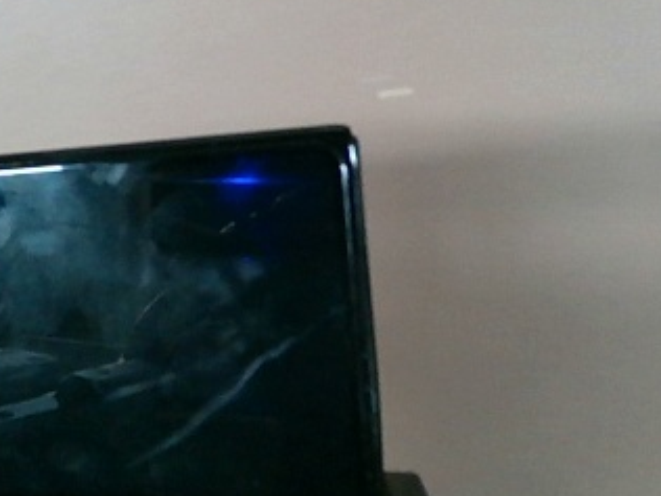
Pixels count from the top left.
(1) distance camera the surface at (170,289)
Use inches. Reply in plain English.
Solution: Estimated at 5.4in.
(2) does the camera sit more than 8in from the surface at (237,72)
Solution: yes
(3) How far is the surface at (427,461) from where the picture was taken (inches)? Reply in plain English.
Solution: Depth: 13.2in.
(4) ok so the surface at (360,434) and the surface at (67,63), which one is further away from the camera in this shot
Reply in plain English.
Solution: The surface at (67,63) is the farther one.
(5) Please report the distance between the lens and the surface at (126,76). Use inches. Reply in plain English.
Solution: 11.4in, roughly.
